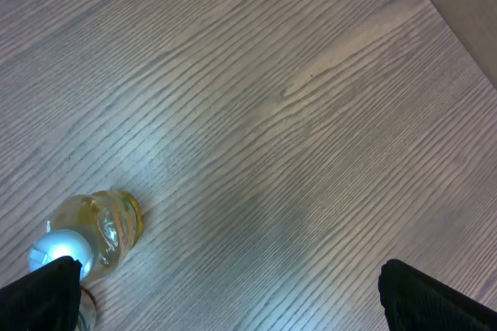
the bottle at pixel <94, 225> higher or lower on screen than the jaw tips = Higher.
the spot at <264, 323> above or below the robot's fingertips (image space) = Below.
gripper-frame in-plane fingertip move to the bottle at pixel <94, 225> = Left 0.091 m; down 0.042 m.
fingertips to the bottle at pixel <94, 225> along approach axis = 0.082 m.
